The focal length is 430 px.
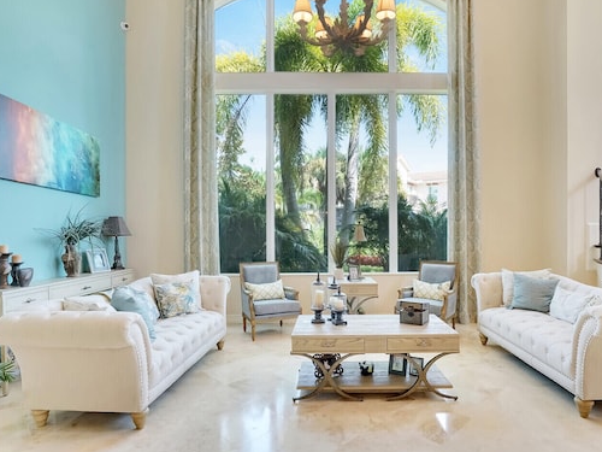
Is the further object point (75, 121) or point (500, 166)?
point (500, 166)

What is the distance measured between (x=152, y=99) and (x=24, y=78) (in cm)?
213

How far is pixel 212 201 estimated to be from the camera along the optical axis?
621 centimetres

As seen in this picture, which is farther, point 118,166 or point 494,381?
point 118,166

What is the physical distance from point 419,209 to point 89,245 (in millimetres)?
4516

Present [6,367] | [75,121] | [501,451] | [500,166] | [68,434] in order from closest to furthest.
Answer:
[501,451] < [68,434] < [6,367] < [75,121] < [500,166]

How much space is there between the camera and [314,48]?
6.42 metres

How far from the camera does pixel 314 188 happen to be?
21.3ft

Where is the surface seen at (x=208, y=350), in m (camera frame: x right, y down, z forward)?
(-0.93, 1.26, 4.51)

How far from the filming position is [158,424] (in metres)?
3.10

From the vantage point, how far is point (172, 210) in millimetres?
6404

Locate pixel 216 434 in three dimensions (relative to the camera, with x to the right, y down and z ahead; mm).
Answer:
(-553, 1372, 2911)

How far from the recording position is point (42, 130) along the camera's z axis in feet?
15.2

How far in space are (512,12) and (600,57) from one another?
1413 mm

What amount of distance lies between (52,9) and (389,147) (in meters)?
4.45

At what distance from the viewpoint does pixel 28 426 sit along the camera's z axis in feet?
10.3

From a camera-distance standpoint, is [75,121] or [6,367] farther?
[75,121]

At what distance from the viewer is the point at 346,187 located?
6471 millimetres

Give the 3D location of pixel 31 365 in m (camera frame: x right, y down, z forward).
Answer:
(-1.82, 0.95, 3.08)

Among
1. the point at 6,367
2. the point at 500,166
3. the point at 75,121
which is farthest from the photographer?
the point at 500,166

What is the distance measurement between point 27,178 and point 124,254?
7.09 feet

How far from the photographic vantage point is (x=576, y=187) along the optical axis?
5529mm

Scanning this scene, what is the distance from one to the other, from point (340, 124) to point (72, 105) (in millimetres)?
3461
